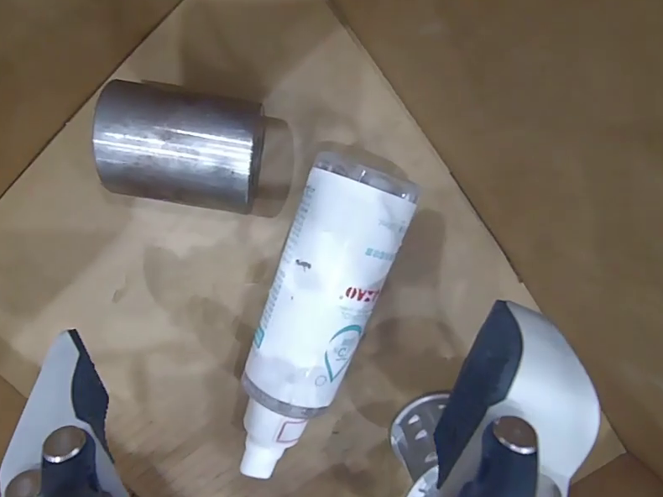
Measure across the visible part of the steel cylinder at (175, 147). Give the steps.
Actual size ≈ 3.7 cm
Opposite edges: (167, 200), (185, 90)
Apparent size = √((185 - 167)² + (200 - 90)²) = 111 px
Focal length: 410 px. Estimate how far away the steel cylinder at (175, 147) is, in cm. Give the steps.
Depth = focal length · actual size / apparent size = 410 · 3.7 / 111 = 13.7 cm
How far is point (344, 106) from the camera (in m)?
0.156
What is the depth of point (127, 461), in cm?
20.5
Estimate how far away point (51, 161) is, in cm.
16.3
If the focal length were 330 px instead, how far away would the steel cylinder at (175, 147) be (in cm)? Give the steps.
Depth = focal length · actual size / apparent size = 330 · 3.7 / 111 = 11.0 cm
